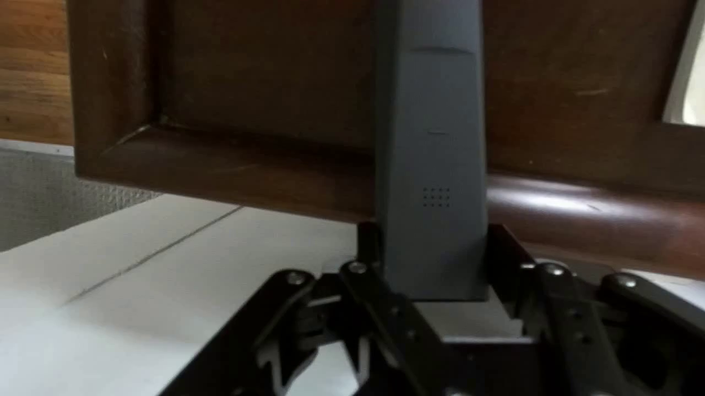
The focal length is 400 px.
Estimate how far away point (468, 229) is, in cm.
16.0
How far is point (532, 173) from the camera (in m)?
0.208
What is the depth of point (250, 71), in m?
0.222
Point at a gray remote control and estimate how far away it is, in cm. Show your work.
Pixel: (438, 159)
Edge pixels: (375, 150), (485, 150)
Size in pixels = 485 − 375 = 110 px
Physical size ≈ 4.4 cm
Distance = focal length × physical size / size in pixels = 400 × 4.4 / 110 = 16.0 cm
